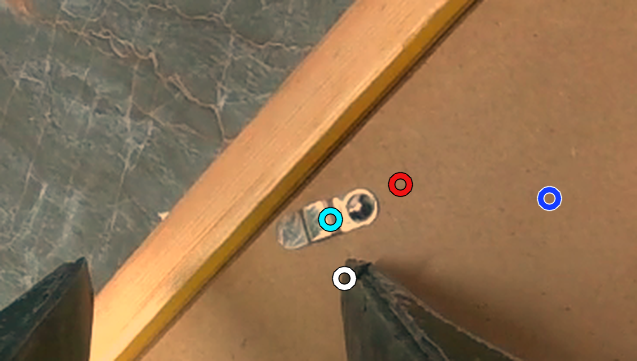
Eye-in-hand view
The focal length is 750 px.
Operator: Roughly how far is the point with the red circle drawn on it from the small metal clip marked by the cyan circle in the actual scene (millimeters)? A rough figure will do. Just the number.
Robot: 16
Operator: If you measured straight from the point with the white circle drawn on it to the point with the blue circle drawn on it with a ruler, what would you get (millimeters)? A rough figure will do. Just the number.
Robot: 41
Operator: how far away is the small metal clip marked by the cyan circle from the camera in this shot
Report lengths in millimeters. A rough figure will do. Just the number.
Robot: 160
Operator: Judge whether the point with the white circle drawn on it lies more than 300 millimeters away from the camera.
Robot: no
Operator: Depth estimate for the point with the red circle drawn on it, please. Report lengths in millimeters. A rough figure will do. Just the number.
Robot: 155
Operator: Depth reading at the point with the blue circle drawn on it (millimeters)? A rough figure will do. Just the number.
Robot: 144
